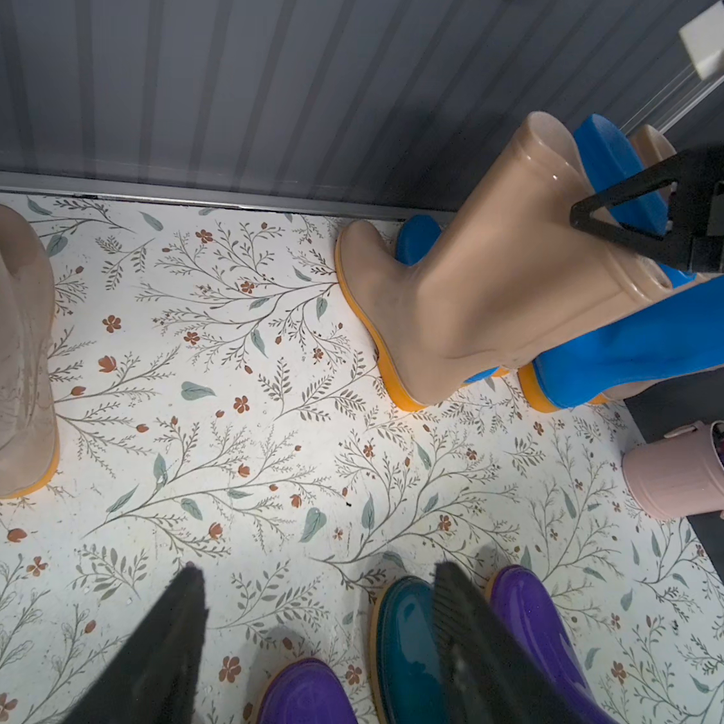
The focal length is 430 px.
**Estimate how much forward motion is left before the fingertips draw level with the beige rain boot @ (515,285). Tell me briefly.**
Roughly 28.8 centimetres.

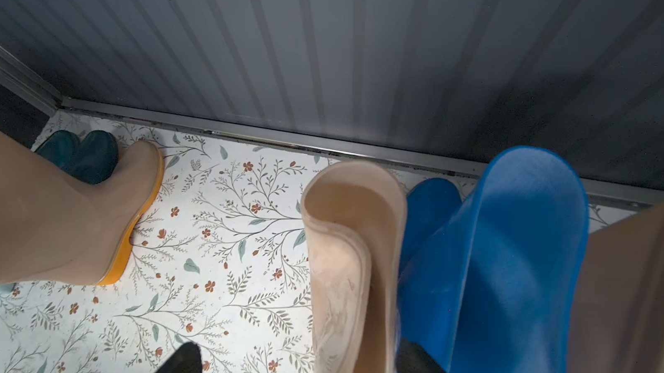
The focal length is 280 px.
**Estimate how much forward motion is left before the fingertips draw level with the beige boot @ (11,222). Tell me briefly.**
Roughly 20.4 centimetres.

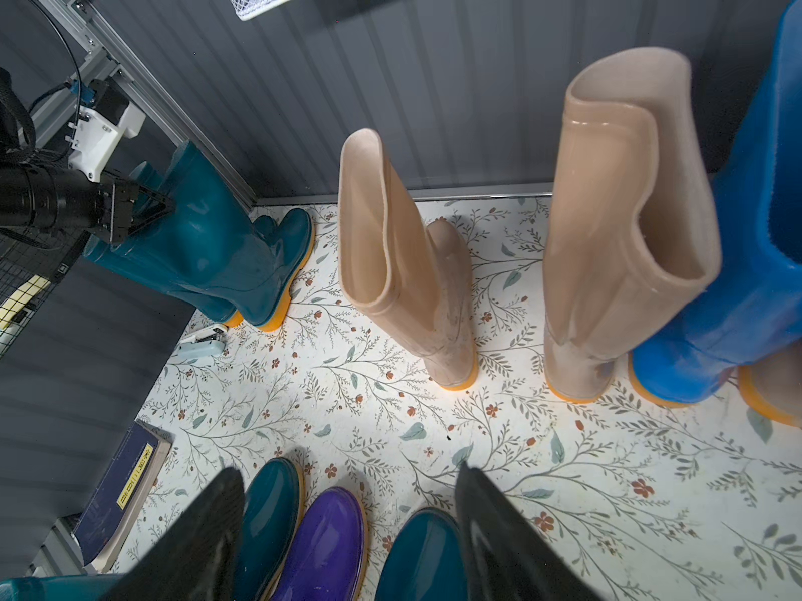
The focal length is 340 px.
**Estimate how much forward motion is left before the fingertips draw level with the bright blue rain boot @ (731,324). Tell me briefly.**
Roughly 10.0 centimetres.

